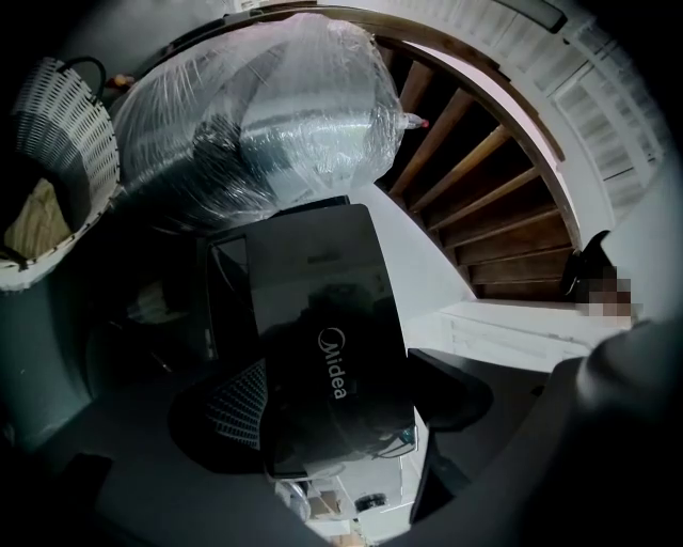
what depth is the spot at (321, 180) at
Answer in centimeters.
Maybe 45.1 centimeters.

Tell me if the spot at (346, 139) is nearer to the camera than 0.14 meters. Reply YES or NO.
NO

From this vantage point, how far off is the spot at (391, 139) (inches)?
It's 13.5 inches away.

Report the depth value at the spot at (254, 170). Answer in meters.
Estimated at 0.351 meters.

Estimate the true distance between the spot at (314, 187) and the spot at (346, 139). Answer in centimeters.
Close to 19.8 centimeters.

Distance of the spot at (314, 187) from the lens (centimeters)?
About 49.3 centimeters.

